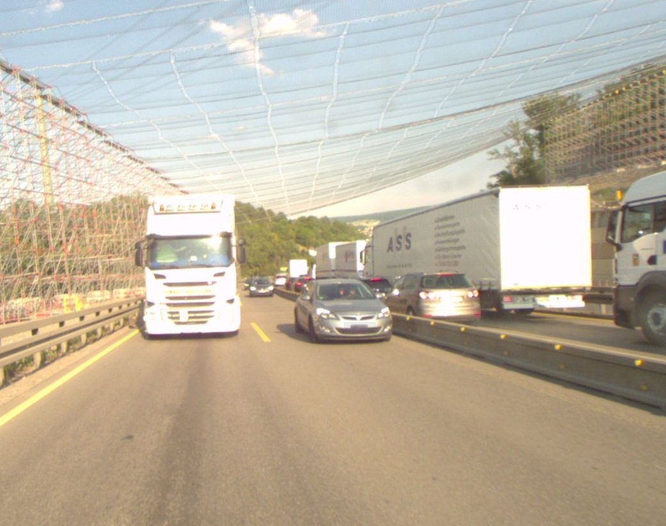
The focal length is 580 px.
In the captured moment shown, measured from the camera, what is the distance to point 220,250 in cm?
1758

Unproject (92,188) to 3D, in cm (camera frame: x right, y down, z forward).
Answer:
(-2136, -661, 4842)

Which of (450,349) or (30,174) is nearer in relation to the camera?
(450,349)

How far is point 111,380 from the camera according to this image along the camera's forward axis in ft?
30.3

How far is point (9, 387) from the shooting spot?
8.72m

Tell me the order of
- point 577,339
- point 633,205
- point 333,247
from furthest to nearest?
1. point 333,247
2. point 577,339
3. point 633,205

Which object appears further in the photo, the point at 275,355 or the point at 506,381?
the point at 275,355

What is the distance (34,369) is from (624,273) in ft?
39.1

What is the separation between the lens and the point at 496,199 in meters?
18.7

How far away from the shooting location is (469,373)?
10.0 m

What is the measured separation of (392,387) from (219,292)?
25.5 ft

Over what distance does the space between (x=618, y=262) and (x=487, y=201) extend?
5934 mm

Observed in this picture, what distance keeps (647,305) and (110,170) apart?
199ft

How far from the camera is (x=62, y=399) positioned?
7.63 meters

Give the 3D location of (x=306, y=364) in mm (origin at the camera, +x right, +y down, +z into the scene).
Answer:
(-606, 1910, 11138)

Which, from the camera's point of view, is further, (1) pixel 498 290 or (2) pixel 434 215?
(2) pixel 434 215

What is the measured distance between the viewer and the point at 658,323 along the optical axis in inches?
493

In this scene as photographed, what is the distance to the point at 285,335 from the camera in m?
16.6

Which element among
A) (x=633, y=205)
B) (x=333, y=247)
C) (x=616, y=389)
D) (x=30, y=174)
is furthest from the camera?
(x=333, y=247)

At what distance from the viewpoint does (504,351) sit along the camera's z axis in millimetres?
10147

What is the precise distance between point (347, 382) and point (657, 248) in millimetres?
6922

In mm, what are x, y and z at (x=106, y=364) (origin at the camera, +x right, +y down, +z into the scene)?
(-4664, 2054, 11155)

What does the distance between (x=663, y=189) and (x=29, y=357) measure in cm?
1187
